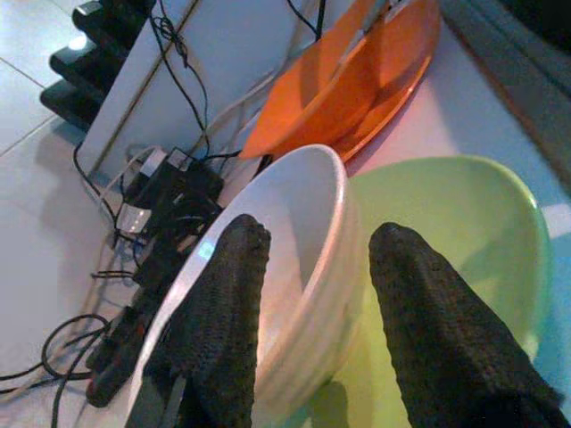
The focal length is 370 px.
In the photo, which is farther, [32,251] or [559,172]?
[32,251]

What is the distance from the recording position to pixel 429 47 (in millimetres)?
304

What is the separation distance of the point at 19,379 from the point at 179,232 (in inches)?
11.46

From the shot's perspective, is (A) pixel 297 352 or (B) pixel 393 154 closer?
(A) pixel 297 352

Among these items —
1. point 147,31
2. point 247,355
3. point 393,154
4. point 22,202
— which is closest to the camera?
point 247,355

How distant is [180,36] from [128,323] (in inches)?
15.97

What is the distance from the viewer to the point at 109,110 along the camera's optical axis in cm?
61.1

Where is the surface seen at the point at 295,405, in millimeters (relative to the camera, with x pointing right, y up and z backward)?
(3, -65, -126)

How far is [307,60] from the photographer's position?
1.373 ft

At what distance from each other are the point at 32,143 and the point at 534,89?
80.5 cm

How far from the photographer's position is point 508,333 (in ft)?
0.206

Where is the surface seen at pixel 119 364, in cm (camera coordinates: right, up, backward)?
(-20.8, -18.2, -44.8)

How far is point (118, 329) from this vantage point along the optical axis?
18.22 inches

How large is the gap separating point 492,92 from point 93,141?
0.663 m

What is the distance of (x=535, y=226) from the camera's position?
0.378 feet

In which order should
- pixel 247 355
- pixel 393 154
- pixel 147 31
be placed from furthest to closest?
pixel 147 31 > pixel 393 154 > pixel 247 355

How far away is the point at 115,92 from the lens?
585 mm

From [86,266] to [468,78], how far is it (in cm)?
64.4

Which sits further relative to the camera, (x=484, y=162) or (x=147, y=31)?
(x=147, y=31)

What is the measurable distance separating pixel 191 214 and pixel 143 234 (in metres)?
0.086

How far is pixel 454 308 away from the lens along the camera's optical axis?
6.5cm

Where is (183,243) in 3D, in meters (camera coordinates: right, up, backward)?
(-0.147, -0.036, -0.515)

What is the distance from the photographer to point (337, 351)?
134 millimetres
